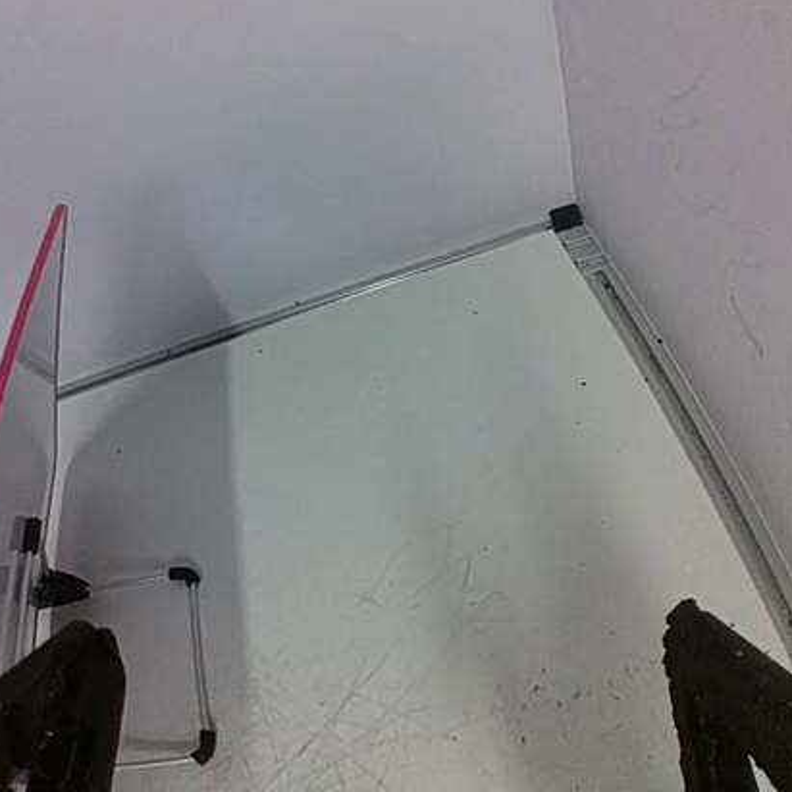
Can you see the metal rail?
yes

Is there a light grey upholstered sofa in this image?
no

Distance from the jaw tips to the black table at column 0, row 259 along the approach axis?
I can't tell, because I don't see any black table.

